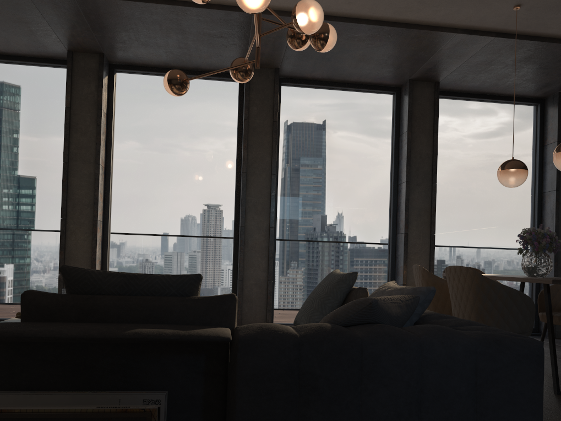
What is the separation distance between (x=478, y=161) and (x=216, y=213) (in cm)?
334

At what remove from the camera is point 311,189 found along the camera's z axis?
5.89 metres

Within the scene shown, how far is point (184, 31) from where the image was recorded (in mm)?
4858

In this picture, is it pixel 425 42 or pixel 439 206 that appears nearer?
pixel 425 42

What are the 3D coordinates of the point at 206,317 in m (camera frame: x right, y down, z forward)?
(-0.28, 0.40, 1.77)

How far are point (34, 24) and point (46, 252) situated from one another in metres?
2.33

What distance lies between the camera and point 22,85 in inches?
220

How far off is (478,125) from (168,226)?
4035mm

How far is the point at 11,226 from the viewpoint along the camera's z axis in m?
5.41

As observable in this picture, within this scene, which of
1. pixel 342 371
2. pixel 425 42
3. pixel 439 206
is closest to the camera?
pixel 342 371

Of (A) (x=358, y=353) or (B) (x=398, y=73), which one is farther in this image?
(B) (x=398, y=73)

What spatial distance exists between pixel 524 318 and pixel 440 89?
3785mm

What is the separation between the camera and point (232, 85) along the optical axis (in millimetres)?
5889

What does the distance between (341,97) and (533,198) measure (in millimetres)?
2775

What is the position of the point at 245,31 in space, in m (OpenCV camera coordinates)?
(-0.34, -1.70, 4.83)

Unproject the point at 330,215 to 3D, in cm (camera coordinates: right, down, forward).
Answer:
(60, 7, 589)

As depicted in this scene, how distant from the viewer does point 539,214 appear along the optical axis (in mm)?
6194

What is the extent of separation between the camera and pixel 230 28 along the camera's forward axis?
4.78 m

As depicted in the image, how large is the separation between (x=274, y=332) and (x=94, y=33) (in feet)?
14.4

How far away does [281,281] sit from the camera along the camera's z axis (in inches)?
226

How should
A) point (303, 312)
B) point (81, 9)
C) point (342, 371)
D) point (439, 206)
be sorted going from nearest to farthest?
1. point (342, 371)
2. point (303, 312)
3. point (81, 9)
4. point (439, 206)

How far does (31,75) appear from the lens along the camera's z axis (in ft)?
18.4

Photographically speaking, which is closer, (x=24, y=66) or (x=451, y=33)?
(x=451, y=33)
